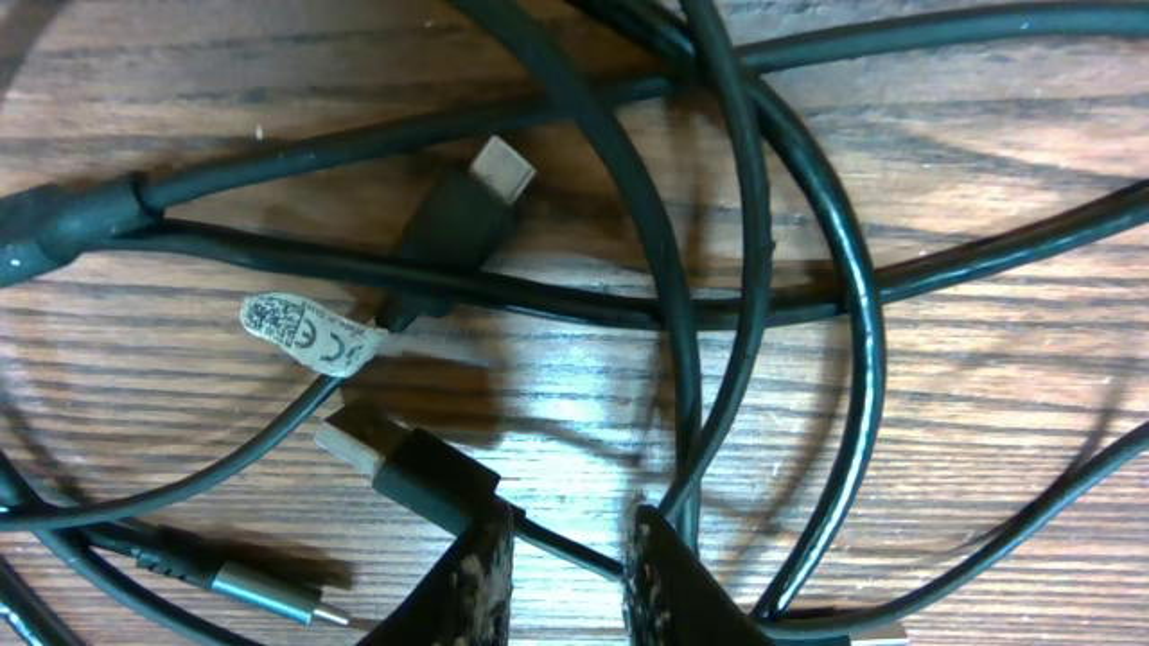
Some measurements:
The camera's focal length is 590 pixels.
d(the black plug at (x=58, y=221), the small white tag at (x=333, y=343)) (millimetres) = 35
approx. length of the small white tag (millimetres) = 19
